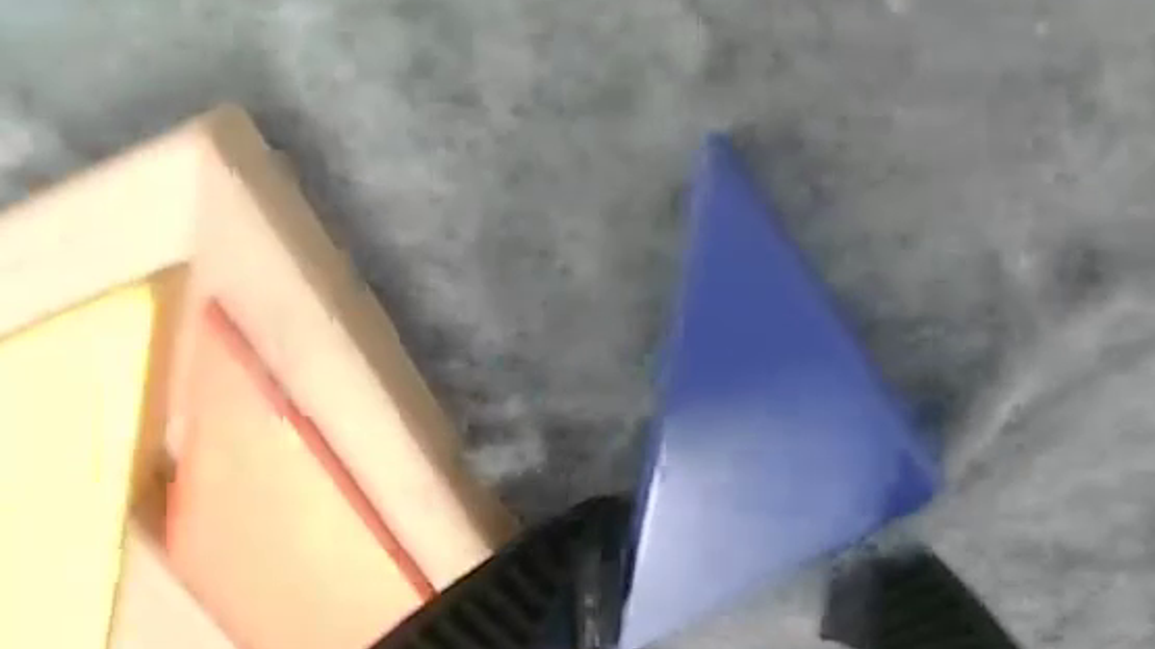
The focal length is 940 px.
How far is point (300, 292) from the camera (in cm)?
9.8
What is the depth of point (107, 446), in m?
0.110
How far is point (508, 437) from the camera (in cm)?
11.9
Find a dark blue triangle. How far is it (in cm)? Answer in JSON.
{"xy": [771, 404], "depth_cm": 10.6}
